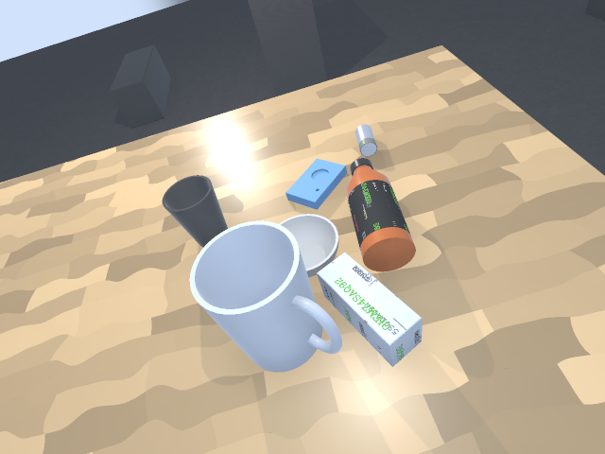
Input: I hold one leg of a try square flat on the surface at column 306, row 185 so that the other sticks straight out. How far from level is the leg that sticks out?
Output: 90 degrees.
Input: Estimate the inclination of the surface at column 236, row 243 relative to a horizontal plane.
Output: 88 degrees.
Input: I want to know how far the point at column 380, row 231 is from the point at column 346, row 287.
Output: 7.1 centimetres.
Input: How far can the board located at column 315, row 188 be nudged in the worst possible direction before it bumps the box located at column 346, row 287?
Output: 12.4 centimetres.
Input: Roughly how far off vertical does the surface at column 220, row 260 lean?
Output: 2 degrees.
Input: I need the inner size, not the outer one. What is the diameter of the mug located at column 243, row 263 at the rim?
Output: 8.7 centimetres.
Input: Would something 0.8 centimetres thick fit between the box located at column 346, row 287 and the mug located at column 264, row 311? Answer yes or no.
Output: Yes.
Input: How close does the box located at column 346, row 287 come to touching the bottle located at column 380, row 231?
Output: 1.3 centimetres.
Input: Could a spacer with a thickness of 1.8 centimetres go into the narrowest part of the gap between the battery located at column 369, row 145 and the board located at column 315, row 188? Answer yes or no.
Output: Yes.
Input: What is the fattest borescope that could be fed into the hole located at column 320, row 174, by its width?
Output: 2.6 centimetres.
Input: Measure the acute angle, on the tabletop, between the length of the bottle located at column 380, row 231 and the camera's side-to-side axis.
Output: 85 degrees.
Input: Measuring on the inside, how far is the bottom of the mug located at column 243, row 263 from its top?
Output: 12.0 centimetres.
